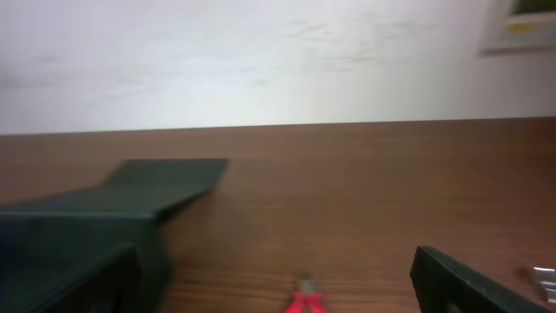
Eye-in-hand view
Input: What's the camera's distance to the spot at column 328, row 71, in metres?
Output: 0.560 m from the camera.
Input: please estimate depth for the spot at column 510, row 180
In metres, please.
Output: Depth: 0.399 m.
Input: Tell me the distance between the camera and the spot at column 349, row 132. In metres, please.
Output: Maybe 0.565 m.
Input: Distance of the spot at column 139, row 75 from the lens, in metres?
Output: About 0.590 m.
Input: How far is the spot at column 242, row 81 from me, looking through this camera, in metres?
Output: Maybe 0.582 m.
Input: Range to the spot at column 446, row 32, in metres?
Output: Looks like 0.511 m.
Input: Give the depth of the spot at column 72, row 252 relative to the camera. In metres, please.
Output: That's 0.294 m.
